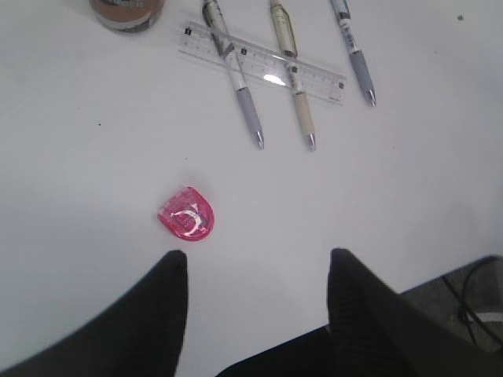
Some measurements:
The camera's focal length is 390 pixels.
### Ignore everything else; how wide is the pencil sharpener? A rough figure will do. Write numbers in words.
Forty-one millimetres.

### Which sits further from the lens, the pencil sharpener or the ruler?
The ruler.

### depth from camera for the pen at <212, 13>
A rough figure will do. Write numbers in words.
Three hundred thirty-six millimetres.

